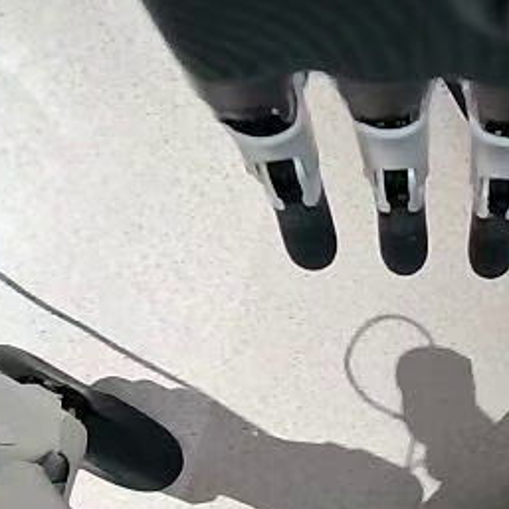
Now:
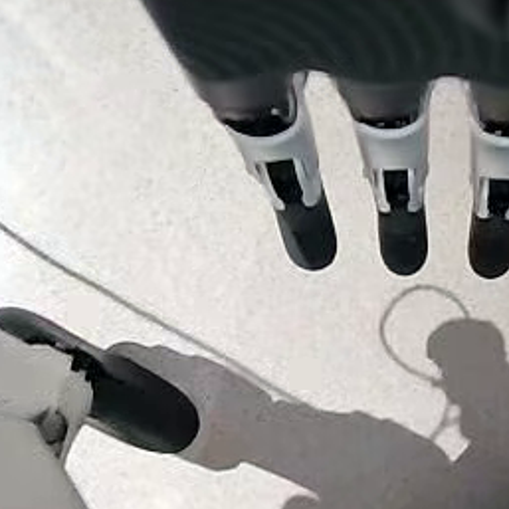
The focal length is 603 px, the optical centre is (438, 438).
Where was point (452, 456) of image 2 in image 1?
[430, 487]
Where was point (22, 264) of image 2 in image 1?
[12, 306]
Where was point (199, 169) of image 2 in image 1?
[188, 214]
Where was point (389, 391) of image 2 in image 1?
[372, 425]
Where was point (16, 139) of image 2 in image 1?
[9, 185]
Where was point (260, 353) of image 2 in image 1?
[245, 390]
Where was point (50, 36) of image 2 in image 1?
[45, 89]
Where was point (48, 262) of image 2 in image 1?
[37, 303]
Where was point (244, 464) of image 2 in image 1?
[226, 499]
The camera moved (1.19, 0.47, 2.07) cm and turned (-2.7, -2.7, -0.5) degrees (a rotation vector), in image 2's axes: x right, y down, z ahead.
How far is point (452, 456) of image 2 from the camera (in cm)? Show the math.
Same point in image 1: (430, 487)
Lens distortion: small
Corrected for the turn = (430, 487) rotated by (2.7, 2.7, 0.5) degrees = (458, 459)
Parallax in x = 458 - 452 = 6 px, too small to triangulate
Depth ~ 76.2 cm
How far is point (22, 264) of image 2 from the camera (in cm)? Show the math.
Same point in image 1: (12, 306)
Lens distortion: too large to triangulate
Depth ~ 56.3 cm
